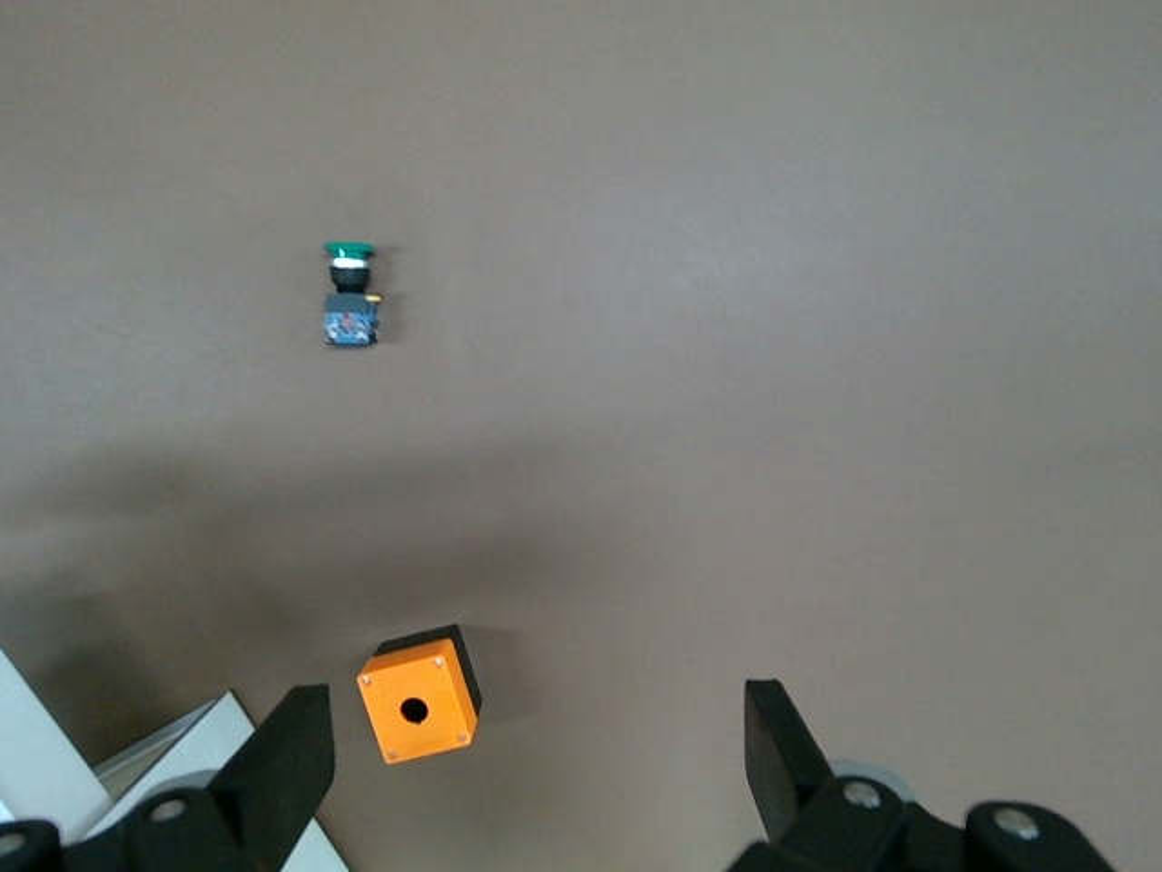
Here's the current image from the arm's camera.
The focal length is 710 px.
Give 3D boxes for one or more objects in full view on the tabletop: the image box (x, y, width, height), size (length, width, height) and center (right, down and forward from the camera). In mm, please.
1. small blue electronic component: [323, 242, 58, 105]; [76, 41, 27]; [-177, -112, 553] mm
2. orange black box: [358, 625, 123, 140]; [86, 81, 64]; [-127, 205, 580] mm

